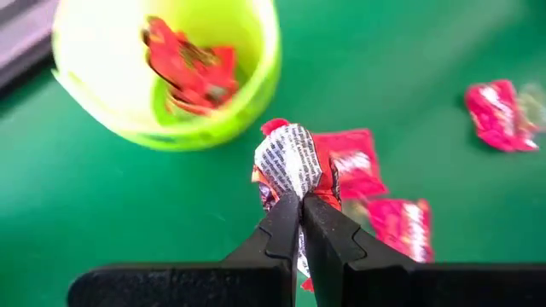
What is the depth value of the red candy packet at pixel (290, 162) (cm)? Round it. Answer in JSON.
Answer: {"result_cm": 11}
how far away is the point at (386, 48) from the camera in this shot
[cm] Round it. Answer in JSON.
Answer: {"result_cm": 32}
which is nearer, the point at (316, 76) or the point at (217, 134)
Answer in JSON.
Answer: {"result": "point at (217, 134)"}
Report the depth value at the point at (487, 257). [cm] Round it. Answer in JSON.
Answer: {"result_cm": 28}
